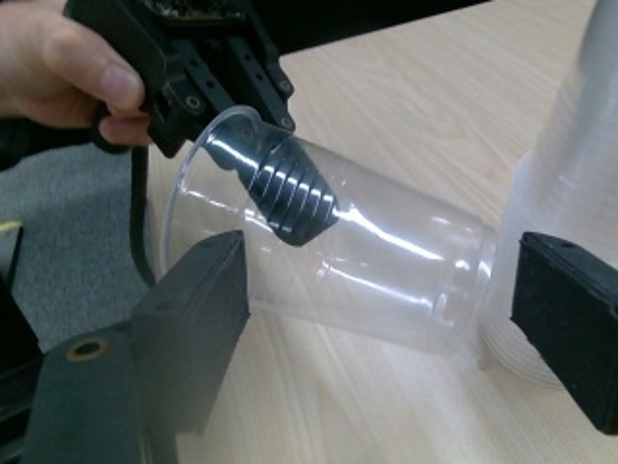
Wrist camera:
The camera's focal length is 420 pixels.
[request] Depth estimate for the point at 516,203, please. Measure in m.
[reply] about 0.160 m
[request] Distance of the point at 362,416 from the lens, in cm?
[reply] about 19.8 cm
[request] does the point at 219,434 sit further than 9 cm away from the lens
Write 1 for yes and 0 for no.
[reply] 1
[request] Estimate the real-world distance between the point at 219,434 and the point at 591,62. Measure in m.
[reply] about 0.212 m
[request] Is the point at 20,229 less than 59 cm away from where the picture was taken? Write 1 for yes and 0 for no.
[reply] 0
